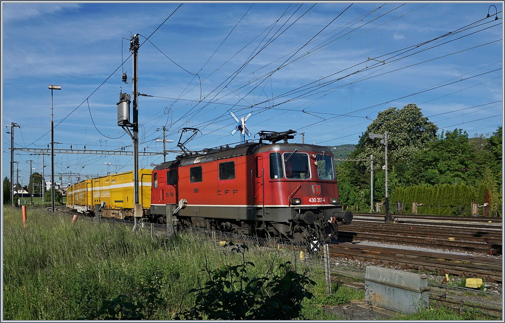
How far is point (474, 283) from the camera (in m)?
8.531
